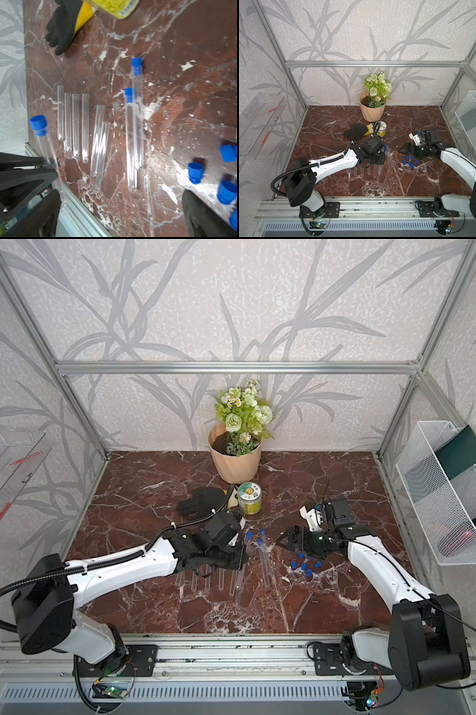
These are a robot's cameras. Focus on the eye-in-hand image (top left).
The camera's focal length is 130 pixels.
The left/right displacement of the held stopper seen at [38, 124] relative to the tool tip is 0.089 m left.
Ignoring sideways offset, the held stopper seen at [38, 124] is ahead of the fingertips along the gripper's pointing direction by 0.063 m.
